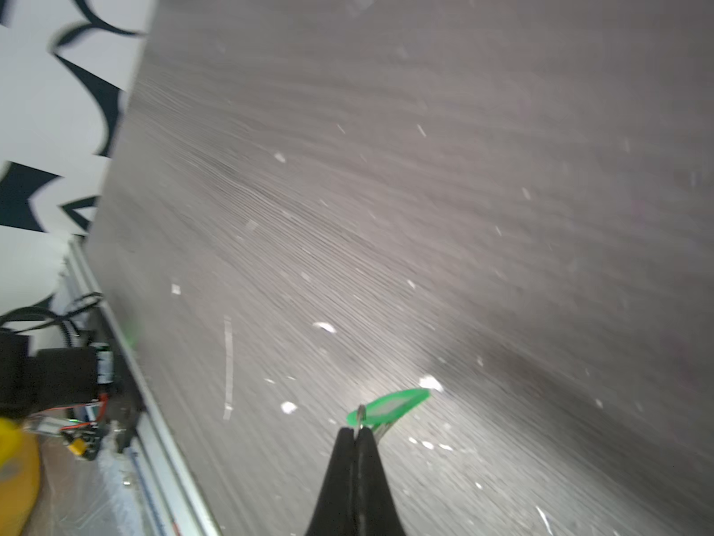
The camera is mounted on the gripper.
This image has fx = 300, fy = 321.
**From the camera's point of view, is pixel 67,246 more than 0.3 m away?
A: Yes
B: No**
A

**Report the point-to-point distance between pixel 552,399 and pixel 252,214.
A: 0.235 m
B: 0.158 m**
A

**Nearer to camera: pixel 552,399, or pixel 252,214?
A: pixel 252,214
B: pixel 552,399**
B

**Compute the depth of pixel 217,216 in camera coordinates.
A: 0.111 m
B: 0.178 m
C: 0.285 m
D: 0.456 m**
C

